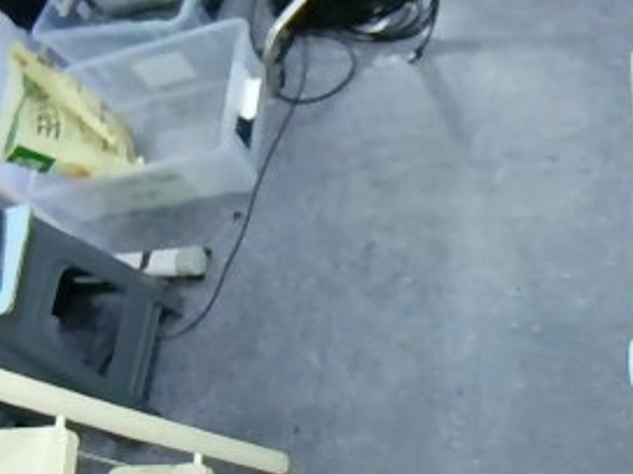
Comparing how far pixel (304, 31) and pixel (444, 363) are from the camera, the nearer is pixel (444, 363).
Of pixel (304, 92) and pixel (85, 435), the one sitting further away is pixel (304, 92).
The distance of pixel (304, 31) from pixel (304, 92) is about 18 centimetres.
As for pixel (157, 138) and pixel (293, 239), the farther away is pixel (157, 138).
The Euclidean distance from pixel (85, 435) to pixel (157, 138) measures 73 centimetres.
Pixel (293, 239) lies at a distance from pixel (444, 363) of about 43 centimetres.
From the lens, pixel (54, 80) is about 184 centimetres away.
